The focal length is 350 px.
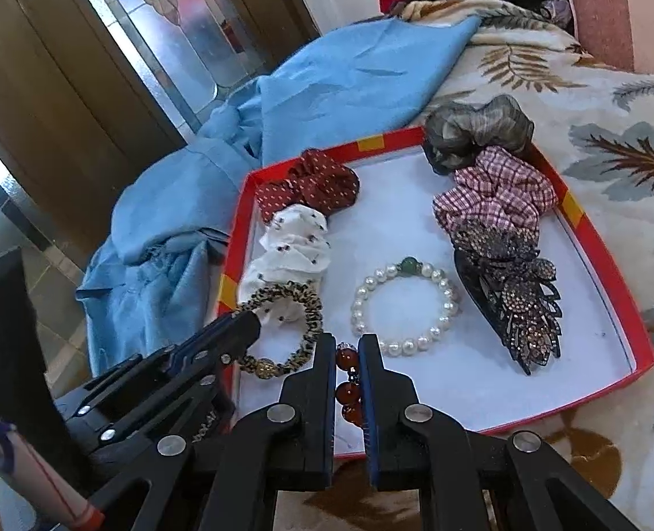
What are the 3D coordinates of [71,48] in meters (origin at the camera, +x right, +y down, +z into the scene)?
(-0.644, -0.524, 0.572)

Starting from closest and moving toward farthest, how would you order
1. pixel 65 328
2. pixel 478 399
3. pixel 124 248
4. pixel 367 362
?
pixel 367 362 → pixel 478 399 → pixel 124 248 → pixel 65 328

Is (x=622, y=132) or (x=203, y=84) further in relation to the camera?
(x=203, y=84)

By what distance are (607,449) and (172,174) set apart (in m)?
0.551

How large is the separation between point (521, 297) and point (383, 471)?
0.129 metres

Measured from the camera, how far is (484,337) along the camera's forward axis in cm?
19.5

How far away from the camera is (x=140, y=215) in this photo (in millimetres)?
419

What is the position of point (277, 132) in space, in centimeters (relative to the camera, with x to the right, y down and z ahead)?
(-6.3, -16.6, 41.6)

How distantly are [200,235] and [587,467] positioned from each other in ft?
1.149

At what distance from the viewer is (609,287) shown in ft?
0.553

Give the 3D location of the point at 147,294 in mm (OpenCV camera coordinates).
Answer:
(-165, 27, 294)

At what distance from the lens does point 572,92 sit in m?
0.311

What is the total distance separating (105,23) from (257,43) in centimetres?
48.7

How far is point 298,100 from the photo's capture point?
0.471m

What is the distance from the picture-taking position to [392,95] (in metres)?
0.417

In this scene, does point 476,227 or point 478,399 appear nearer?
point 478,399

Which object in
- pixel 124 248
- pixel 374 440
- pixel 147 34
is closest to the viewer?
pixel 374 440

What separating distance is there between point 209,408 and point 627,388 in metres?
0.220

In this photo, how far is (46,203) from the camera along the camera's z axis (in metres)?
0.678

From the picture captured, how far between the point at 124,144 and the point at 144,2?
1.340 ft

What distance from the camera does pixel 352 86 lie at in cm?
48.6

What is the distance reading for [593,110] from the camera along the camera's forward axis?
0.913ft

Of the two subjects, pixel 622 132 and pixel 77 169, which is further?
pixel 77 169
